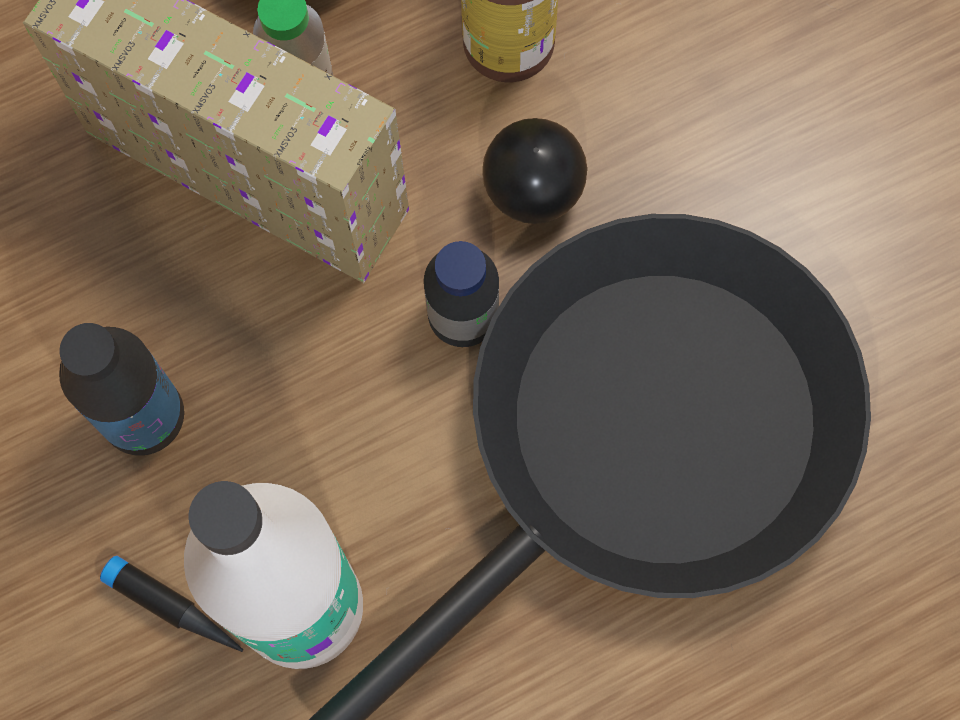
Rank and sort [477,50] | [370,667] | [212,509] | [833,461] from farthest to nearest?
[477,50] → [833,461] → [370,667] → [212,509]

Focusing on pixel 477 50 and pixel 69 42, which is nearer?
pixel 69 42

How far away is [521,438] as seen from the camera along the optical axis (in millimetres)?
1031

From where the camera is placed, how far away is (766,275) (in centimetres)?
103.4

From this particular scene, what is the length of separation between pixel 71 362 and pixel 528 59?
0.367 m

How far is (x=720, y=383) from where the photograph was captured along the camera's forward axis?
1039 mm

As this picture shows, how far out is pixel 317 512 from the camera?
2.726 ft

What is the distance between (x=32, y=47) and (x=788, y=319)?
1.755 feet

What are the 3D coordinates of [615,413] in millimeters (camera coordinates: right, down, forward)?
(85, 34, 1035)

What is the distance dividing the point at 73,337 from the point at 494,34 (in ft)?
1.086

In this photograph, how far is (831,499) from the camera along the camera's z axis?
3.232ft

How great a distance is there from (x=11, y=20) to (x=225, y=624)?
50.8 centimetres

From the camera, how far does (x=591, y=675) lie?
3.262ft

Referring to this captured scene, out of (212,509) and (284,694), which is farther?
(284,694)

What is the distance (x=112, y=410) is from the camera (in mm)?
933

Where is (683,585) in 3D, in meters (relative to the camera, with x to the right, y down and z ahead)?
(0.120, 0.133, 0.974)

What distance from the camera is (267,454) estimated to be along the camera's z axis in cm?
103.4
